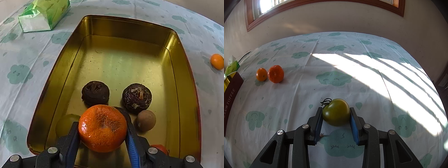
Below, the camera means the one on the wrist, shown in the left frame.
How wide does the large orange mandarin at (103, 128) measure, in cm? Format: JSON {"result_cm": 3.8}
Which one is closer up, the gold tin at (192, 84) or the green tissue pack at (45, 11)? Format: JSON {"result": "gold tin"}
